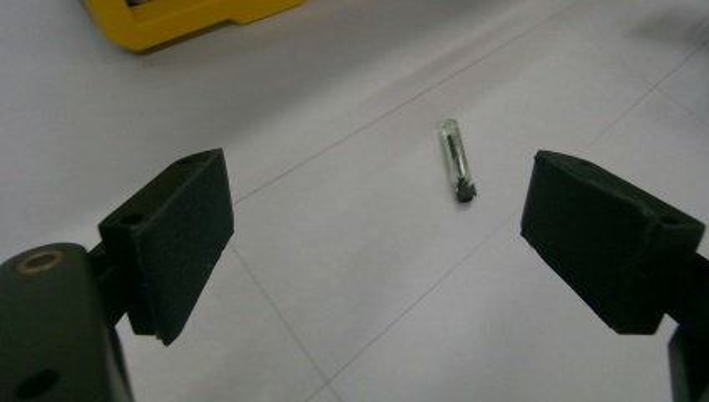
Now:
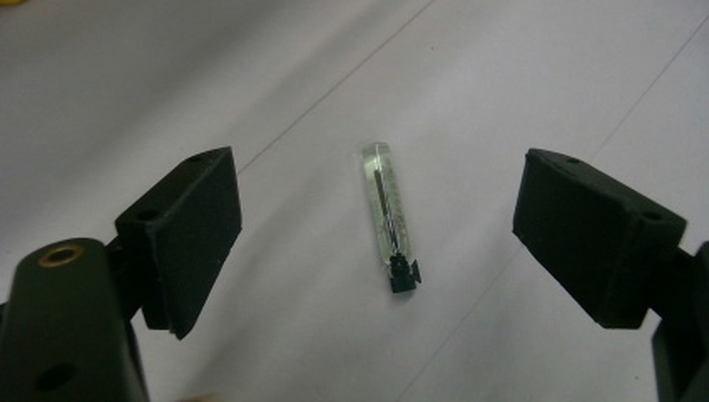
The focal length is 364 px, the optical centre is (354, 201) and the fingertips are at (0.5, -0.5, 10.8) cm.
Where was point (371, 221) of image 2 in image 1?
[444, 163]
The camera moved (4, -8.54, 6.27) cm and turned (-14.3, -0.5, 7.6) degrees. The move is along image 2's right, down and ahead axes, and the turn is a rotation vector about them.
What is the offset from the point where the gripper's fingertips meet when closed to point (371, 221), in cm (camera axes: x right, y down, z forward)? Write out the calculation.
Same point in image 1: (444, 163)
Lens distortion: small
Without the rotation = (444, 163) rotated by (14.3, 0.5, -7.6) degrees = (441, 54)
Disparity in y = 54 − 221 = -167 px
Pixels from centre = 54 − 201 = -147 px
Depth = (focal length × move down − pixels from centre × move ahead) ÷ disparity = (364 × (-8.54) − (-147) × 6.27) ÷ (-167) = (-3108.56 − (-921.69)) ÷ (-167) = -2186.87 ÷ (-167) = 13.1 cm
Right of the camera = (x − centre x) × depth ÷ focal length = (371 − 354) × 13.1 ÷ 364 = 0.6 cm
Down from the camera = (y − centre y) × depth ÷ focal length = (221 − 201) × 13.1 ÷ 364 = 0.7 cm
Offset = (right, down, depth) − fingertips = (0.6, 0.7, 13.1) − (0.5, -0.5, 10.8) = (0.1, 1.2, 2.3) cm
Would the fingertips close on that exact spot? no
